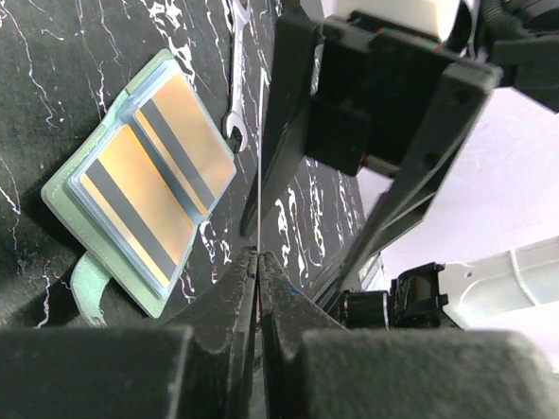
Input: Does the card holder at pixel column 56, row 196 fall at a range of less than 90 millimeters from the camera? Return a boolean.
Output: false
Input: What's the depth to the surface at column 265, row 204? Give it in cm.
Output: roughly 24.2 centimeters
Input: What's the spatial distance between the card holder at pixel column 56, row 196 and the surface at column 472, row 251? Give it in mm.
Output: roughly 745 millimeters
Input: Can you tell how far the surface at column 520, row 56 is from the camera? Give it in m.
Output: roughly 0.225 meters
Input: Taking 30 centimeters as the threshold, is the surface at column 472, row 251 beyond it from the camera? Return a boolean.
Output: true
